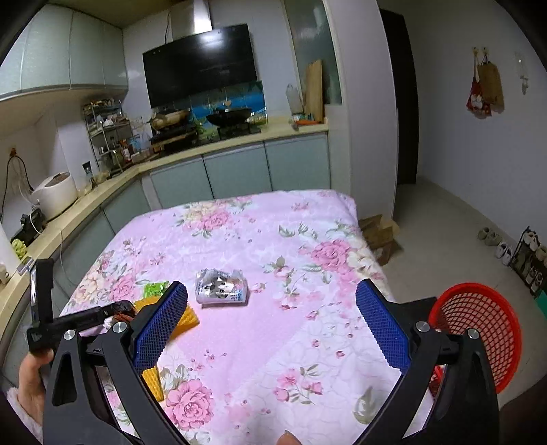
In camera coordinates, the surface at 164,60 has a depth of 107.2 centimeters.
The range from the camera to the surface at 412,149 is 184.7 centimeters.
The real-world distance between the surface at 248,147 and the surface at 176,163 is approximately 43.5 centimeters.
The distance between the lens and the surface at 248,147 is 113.7 centimeters.
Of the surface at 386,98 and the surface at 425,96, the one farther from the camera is the surface at 425,96.
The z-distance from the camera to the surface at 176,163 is 112.2 centimeters.
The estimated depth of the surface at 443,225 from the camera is 131.1 centimeters.
